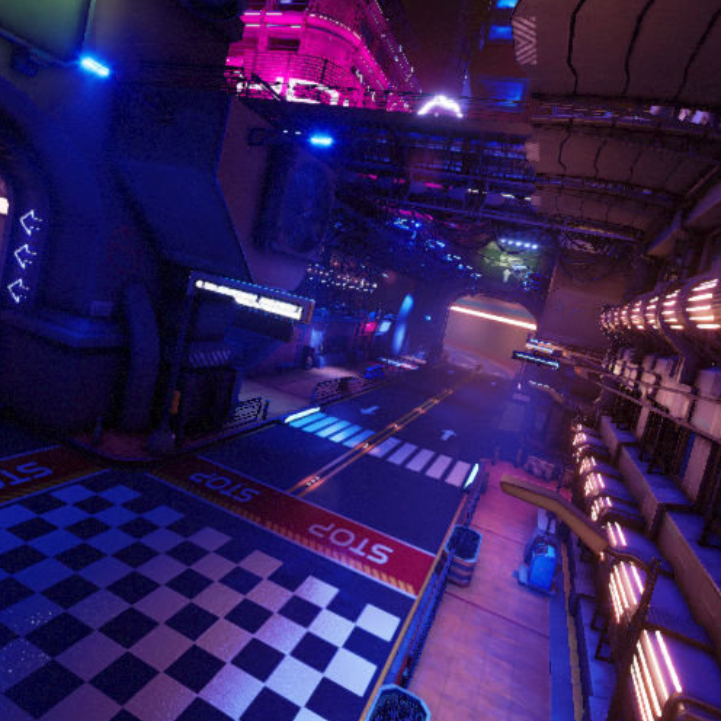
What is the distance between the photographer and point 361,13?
44272 mm

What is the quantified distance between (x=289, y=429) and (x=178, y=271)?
32.7 feet

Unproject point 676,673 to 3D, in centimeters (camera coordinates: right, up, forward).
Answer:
(357, -350, 542)

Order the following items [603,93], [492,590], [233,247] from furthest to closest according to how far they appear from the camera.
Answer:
[233,247], [492,590], [603,93]

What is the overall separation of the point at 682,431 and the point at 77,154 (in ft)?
66.2

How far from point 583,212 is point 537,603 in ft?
44.1

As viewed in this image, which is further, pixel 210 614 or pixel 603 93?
pixel 210 614

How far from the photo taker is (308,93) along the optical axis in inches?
1636

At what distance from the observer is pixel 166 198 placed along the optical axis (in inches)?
685

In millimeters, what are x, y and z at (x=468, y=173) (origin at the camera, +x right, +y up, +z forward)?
(7013, 12126, 28925)

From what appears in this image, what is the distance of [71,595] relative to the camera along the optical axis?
1127cm

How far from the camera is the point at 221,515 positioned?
51.9ft

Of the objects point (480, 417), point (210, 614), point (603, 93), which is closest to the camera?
point (603, 93)

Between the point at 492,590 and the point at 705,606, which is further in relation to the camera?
the point at 492,590

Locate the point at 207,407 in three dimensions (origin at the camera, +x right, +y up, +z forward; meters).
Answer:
(-7.09, -2.09, 22.10)

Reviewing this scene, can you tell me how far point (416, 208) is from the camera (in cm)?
3057

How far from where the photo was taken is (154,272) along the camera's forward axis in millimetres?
20644

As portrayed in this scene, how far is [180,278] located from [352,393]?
1798 centimetres

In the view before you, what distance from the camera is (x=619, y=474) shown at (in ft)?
41.0

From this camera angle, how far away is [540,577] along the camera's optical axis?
15.2m

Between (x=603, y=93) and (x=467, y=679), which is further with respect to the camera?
(x=467, y=679)

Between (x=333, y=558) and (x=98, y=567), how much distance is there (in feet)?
20.8

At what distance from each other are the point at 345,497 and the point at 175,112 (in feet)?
51.2
